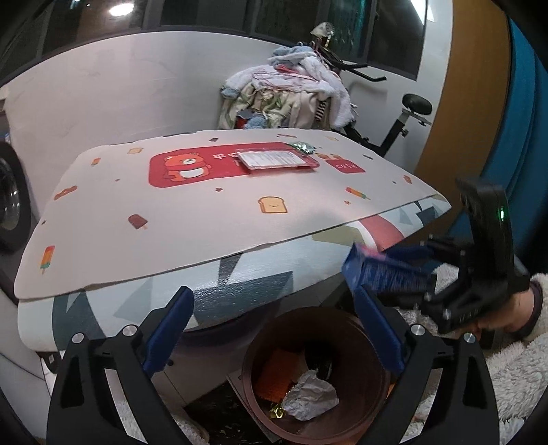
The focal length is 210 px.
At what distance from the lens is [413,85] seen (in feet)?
3.17

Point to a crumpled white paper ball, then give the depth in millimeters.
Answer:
(310, 399), 339 millimeters

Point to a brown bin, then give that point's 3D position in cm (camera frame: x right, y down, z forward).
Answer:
(346, 317), at (14.1, 17.1, 35.7)

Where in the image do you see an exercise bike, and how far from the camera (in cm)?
(406,114), 94.1 cm

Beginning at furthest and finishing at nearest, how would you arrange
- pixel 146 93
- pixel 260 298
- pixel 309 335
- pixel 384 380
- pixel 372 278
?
1. pixel 146 93
2. pixel 309 335
3. pixel 384 380
4. pixel 260 298
5. pixel 372 278

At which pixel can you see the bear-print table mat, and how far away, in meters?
[206, 219], 0.275 meters

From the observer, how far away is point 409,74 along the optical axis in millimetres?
1026

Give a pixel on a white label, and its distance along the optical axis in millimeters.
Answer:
(277, 159), 430 millimeters

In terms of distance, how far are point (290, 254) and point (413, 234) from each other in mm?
279

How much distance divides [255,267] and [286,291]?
4.3cm

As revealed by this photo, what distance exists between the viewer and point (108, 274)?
18.0 centimetres

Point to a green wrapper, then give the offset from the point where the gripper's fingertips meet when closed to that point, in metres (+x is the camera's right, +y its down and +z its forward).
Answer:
(303, 147), offset (0.087, -0.255, 0.421)

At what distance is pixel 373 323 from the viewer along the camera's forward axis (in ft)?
0.28

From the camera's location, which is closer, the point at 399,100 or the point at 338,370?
the point at 338,370

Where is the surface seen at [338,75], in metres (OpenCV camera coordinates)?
(0.449, -1.019, 1.094)

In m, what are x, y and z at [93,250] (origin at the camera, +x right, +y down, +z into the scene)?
(-0.230, 0.030, 0.197)

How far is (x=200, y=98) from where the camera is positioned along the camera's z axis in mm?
1070

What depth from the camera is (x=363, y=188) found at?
0.42 meters

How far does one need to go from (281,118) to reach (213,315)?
983 millimetres

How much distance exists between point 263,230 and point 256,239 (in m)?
0.02

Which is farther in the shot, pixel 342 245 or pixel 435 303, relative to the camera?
pixel 342 245

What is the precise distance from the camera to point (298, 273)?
237 millimetres

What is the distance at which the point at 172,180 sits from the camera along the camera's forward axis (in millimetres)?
341
